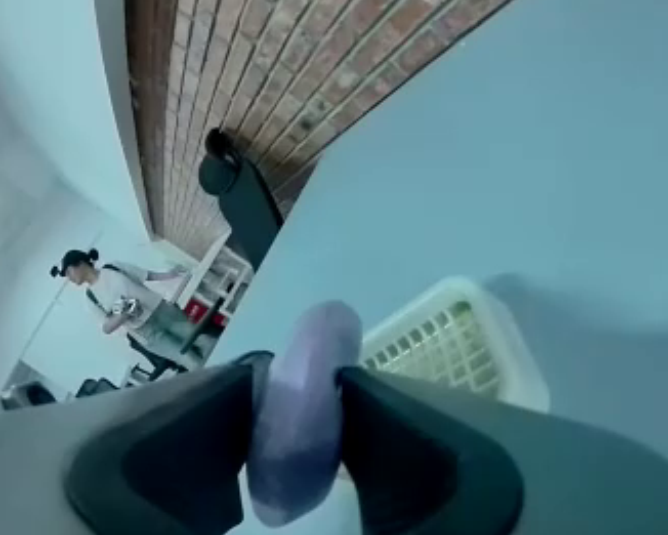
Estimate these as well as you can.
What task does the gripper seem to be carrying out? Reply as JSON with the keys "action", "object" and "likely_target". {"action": "holding and moving, probably to place it", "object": "purple oblong item", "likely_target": "pale slatted tray"}
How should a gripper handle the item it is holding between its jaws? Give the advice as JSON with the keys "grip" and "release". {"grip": "hold it firmly but gently by its sides so the smooth, rounded shape doesn't slip", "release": "lower it until it is supported, then open the jaws slowly"}
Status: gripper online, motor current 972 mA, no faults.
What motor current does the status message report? 972 mA
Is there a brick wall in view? Yes, a brick wall is visible at the top of the photo.
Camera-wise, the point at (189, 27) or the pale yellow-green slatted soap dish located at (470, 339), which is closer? pale yellow-green slatted soap dish located at (470, 339)
